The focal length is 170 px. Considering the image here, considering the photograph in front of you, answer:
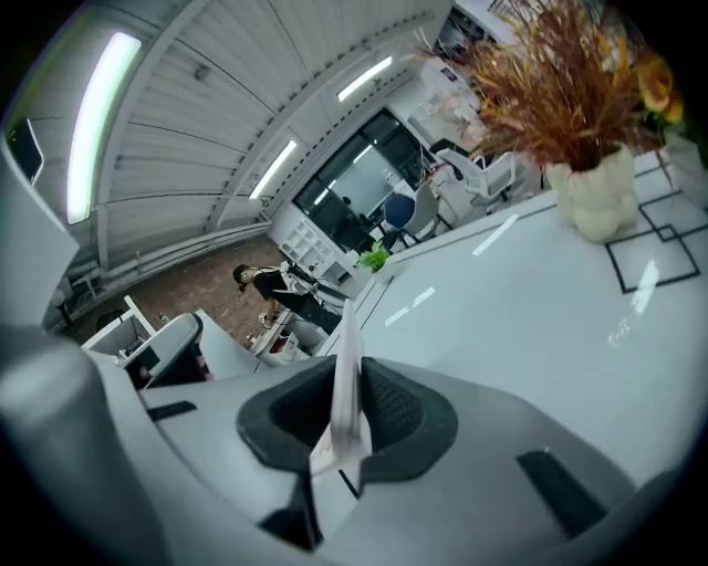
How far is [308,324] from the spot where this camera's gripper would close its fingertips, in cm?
257.6

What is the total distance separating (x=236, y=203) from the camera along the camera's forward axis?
2692 millimetres

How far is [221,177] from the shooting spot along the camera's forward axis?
6.146 feet

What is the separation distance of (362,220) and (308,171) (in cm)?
185.9

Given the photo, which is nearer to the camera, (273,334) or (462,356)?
(462,356)

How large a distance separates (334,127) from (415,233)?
3.66 meters

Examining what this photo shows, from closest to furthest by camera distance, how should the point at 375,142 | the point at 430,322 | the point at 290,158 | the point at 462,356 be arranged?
1. the point at 462,356
2. the point at 430,322
3. the point at 290,158
4. the point at 375,142

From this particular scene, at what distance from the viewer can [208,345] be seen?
1.17 m

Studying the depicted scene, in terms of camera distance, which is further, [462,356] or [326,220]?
[326,220]

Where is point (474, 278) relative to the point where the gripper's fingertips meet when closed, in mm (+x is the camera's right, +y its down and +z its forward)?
(183, -50, 109)

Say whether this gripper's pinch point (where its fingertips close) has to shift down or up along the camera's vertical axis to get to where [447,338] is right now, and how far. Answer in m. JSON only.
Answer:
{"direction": "down", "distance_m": 0.025}

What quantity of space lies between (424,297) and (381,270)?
15.1cm

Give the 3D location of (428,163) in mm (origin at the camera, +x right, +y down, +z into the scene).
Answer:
(1854, -2829, 3504)

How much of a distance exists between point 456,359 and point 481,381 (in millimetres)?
39

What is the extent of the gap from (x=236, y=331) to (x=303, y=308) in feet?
4.58

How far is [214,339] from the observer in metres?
1.24

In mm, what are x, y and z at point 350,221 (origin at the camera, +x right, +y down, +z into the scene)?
(-64, -837, 2483)

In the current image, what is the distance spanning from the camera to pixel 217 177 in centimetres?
179.7

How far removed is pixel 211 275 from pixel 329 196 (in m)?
3.25

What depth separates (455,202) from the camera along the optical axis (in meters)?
2.37

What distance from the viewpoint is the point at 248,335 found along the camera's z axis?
214.1 centimetres

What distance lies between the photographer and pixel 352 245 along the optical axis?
239.8cm

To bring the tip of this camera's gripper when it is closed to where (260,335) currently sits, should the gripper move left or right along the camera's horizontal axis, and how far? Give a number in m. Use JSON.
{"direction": "left", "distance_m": 1.433}

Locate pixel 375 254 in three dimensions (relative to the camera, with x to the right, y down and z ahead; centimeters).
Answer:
(5.1, -5.2, 39.8)

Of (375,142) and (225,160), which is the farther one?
(375,142)

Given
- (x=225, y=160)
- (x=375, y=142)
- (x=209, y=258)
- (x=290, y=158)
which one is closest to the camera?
(x=225, y=160)

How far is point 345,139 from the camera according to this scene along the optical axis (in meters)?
3.36
